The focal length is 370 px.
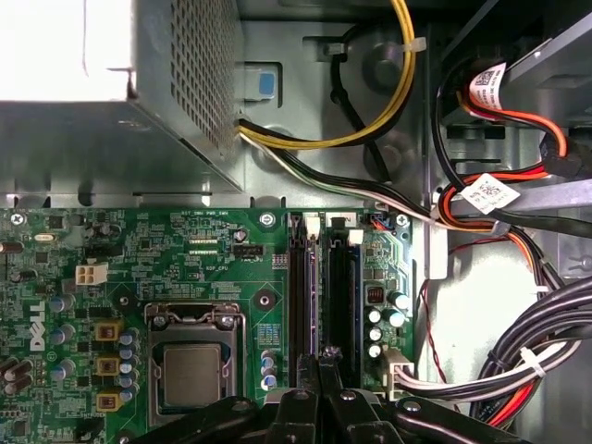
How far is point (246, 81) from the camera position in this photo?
0.208 meters

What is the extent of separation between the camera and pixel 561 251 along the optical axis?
15.8 centimetres

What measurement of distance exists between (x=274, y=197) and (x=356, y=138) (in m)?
0.065

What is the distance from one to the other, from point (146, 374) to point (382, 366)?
0.124 meters

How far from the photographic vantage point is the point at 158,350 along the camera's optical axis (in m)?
0.191

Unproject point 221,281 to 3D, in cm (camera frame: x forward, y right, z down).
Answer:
(19.7, -3.9, 2.9)

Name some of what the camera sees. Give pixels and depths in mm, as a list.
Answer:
- black memory sockets (342, 296): 187 mm
- processor (192, 376): 191 mm

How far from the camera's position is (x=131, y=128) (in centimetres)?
7.1

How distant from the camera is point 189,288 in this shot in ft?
0.646

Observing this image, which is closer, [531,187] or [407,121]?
[531,187]

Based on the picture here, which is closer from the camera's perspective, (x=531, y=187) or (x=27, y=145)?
(x=27, y=145)

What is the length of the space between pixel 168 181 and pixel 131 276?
0.071 meters

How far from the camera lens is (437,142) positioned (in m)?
0.142

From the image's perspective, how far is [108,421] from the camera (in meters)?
0.195

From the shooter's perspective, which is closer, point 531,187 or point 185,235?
point 531,187

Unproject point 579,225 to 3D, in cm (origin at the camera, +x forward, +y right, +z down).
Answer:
(13.5, 10.6, -0.1)

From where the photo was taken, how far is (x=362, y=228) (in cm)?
19.9

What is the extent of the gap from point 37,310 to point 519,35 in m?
0.258
